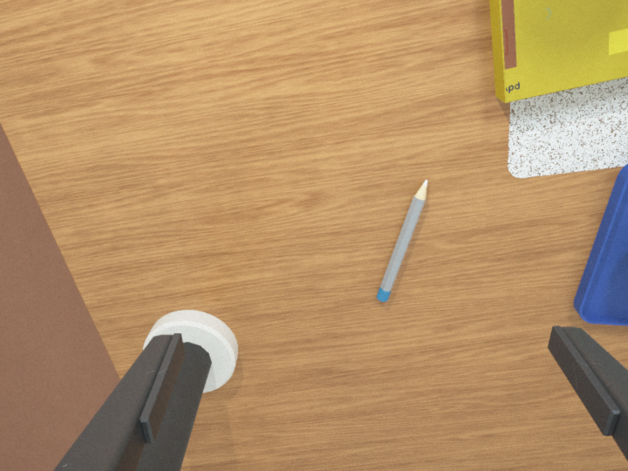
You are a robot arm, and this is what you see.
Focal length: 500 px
lens-to-pencil at (402, 243) distance (cm)	43.0
the box at (556, 45) z-depth (cm)	34.1
the surface at (400, 384) minus the surface at (607, 78) depth (cm)	16.4
the surface at (343, 74) depth (cm)	37.8
Euclidean distance the surface at (607, 78) to the box at (556, 45) (cm)	4.5
the surface at (292, 421) camera range (cm)	54.3
the surface at (30, 357) camera distance (cm)	150.6
range to the surface at (203, 219) (cm)	43.6
